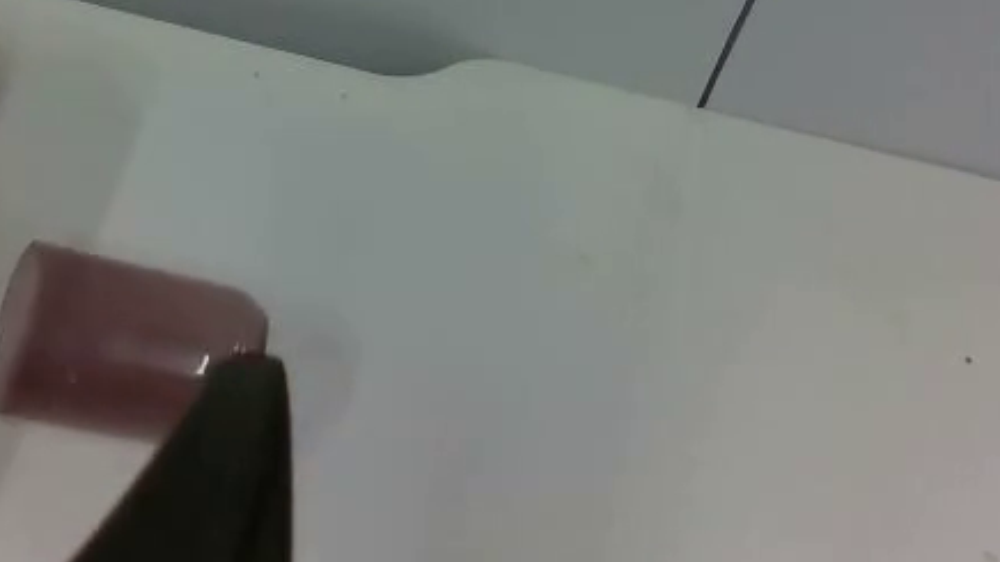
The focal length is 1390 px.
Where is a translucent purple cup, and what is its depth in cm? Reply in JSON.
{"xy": [108, 345], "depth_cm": 52.7}
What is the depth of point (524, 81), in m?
0.726
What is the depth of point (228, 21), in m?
0.759
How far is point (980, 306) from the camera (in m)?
0.661
